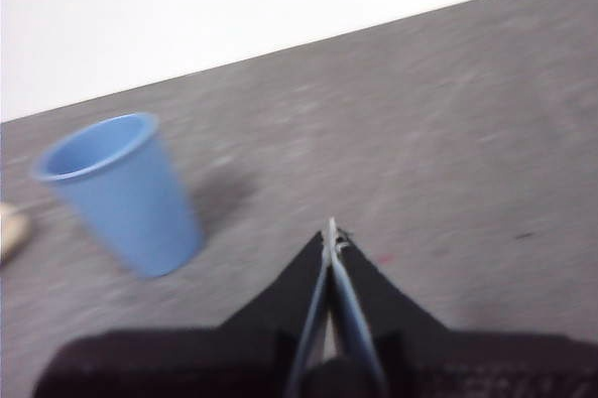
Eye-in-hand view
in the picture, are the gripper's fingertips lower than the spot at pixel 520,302 No.
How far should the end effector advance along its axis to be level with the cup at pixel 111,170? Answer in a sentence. Measured along the approach axis, the fingertips are short of the cup at pixel 111,170 by 15.2 centimeters.
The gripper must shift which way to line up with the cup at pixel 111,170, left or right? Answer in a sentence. To reach the cup at pixel 111,170, the hand has to go left.
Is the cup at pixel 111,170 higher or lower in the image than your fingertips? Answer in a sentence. In the image, the cup at pixel 111,170 appears higher than the fingertips.
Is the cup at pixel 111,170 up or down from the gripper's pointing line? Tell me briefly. Move the gripper down.
